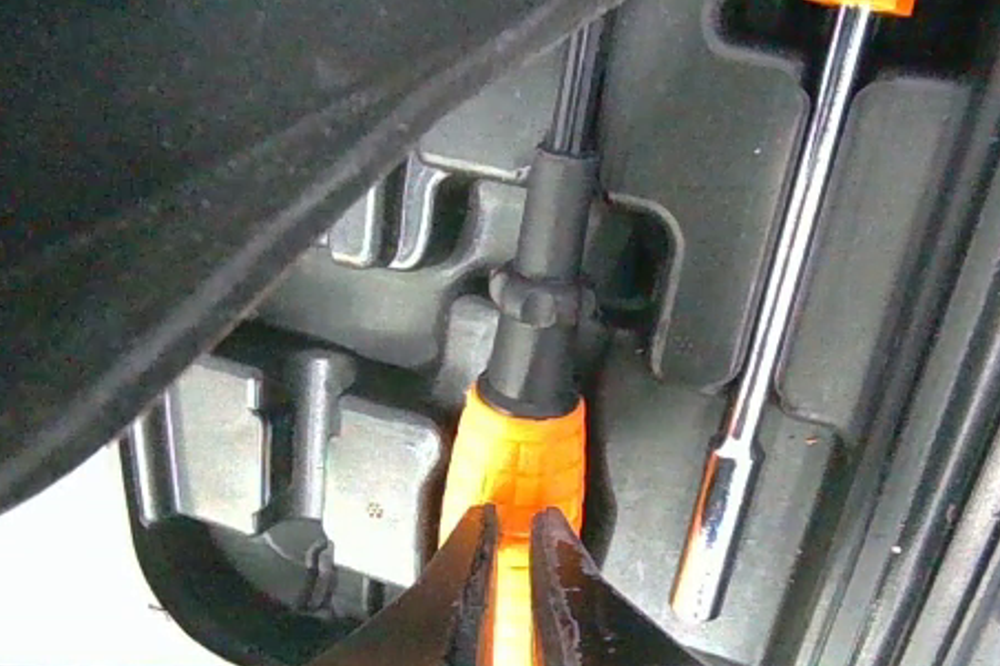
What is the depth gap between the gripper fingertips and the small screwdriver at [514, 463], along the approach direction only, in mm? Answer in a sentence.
Projected onto the approach axis, the distance from the fingertips to the small screwdriver at [514, 463] comes to 5 millimeters.
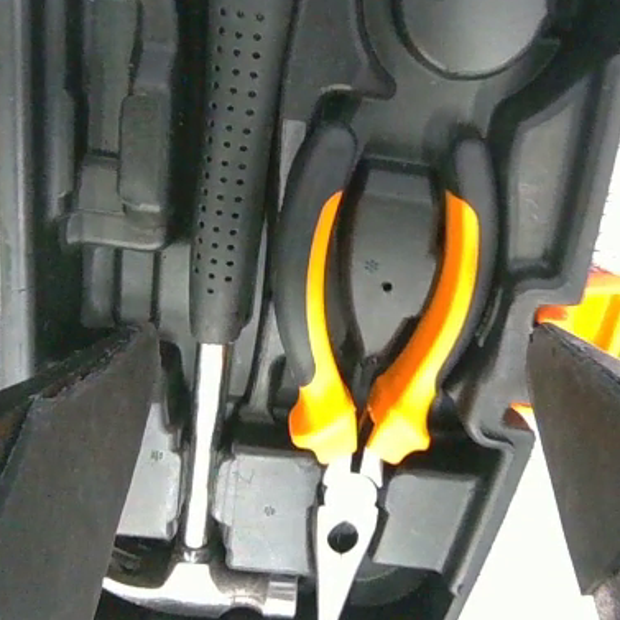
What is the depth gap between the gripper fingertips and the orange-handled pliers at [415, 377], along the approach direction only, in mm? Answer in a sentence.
Projected onto the approach axis, the distance from the fingertips to the orange-handled pliers at [415, 377] comes to 7 millimeters.
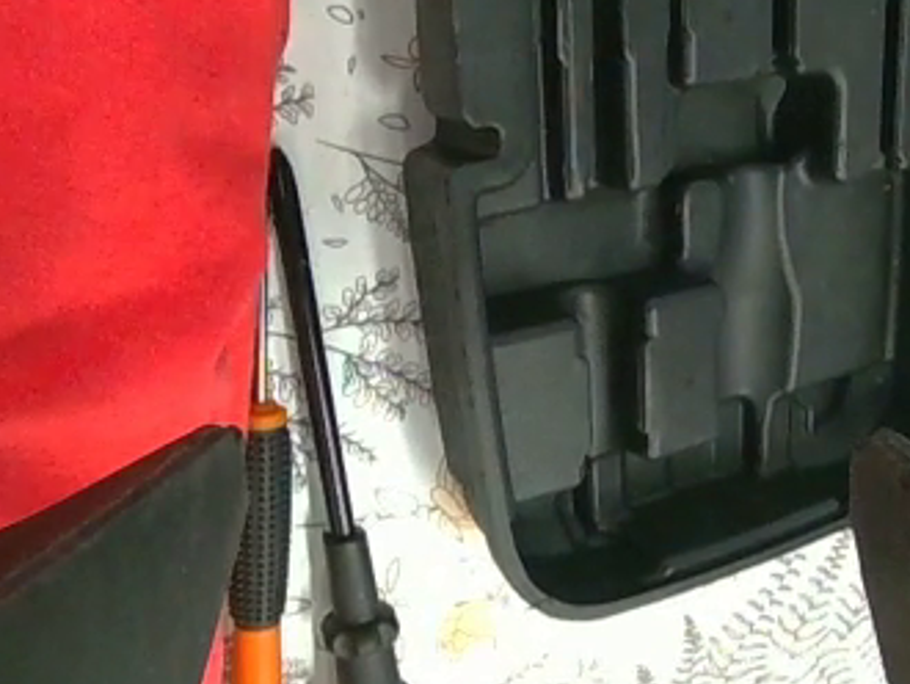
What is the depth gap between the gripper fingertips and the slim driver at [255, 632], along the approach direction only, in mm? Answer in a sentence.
Projected onto the approach axis, the distance from the fingertips to the slim driver at [255, 632] comes to 8 millimeters.
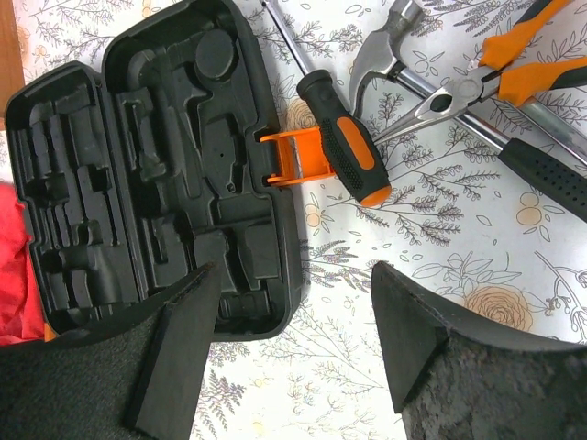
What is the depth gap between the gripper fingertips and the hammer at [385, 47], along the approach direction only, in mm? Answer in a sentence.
Projected onto the approach axis, the distance from the fingertips to the hammer at [385, 47] comes to 142 millimeters.
